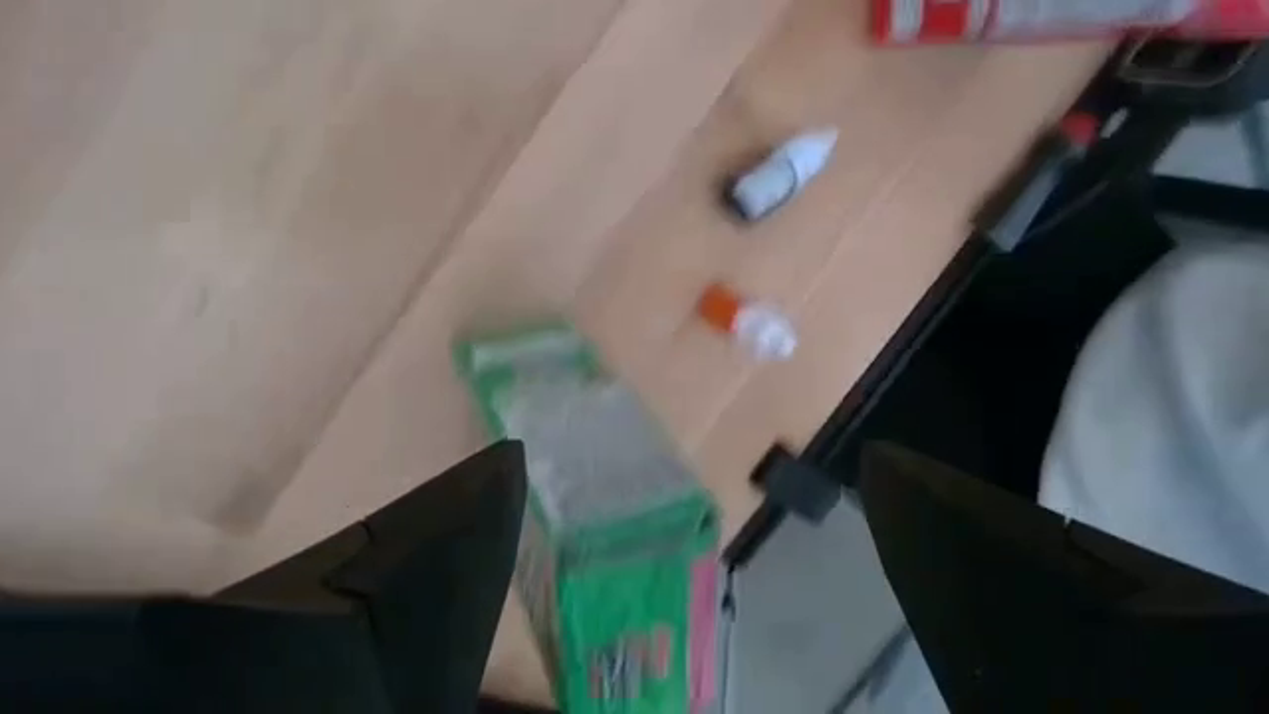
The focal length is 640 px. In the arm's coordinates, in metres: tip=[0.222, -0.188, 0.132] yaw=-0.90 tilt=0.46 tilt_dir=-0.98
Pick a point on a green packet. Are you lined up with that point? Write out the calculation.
Green packet: at (619, 538)
Where the gripper would land: (493, 285)
Error right in the picture ≈ -0.005 m, ignoring height (the point only appears right of the landing spot because of the viewpoint)
Error up in the picture ≈ -0.027 m
Picture right, in the arm's axes = (cos(yaw), sin(yaw)) = (cos(-0.90), sin(-0.90)) = (0.622, -0.783)
Picture up, in the arm's axes = (-sin(yaw), cos(yaw)) = (0.783, 0.622)
Move = error right · picture right + error up · picture up = -0.005 · (0.622, -0.783) + (-0.027) · (0.783, 0.622) = (-0.024, -0.013) m
Target = tip + move = (0.222, -0.188) + (-0.024, -0.013) = (0.198, -0.201) m
Length of the move = √((-0.024)² + (-0.013)²) = 0.027 m
Lined up (within 0.02 m)? 0.027 ≥ 0.02, so no
